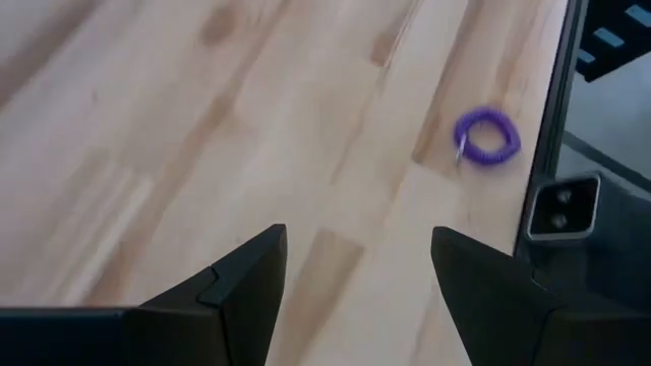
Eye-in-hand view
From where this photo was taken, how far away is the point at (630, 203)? 19.7cm
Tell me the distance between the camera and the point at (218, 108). 20.5cm
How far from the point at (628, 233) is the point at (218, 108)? 25.6cm
